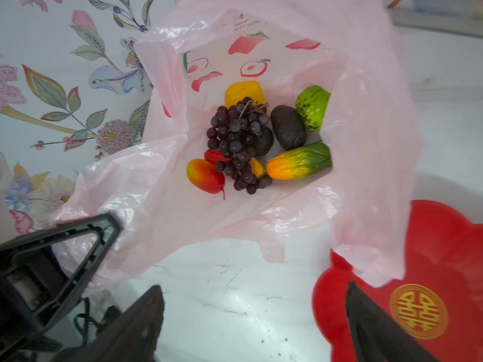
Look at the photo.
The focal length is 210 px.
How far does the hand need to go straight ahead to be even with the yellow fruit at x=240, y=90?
13.2 inches.

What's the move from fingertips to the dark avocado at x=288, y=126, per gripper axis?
Right by 2.5 inches; up by 0.1 inches; forward by 10.9 inches.

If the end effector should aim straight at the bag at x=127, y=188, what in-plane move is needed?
Left by 3.7 inches; up by 0.3 inches.

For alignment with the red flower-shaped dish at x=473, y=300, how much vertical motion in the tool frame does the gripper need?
Down by 6.0 inches.

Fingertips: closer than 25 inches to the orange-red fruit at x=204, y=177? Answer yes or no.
Yes.

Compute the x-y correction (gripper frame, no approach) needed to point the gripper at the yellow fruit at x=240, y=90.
Left by 0.6 inches; up by 2.0 inches.

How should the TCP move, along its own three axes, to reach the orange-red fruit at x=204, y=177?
Left by 3.0 inches; down by 2.9 inches; forward by 10.2 inches.

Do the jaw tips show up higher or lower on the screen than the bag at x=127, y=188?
Lower.

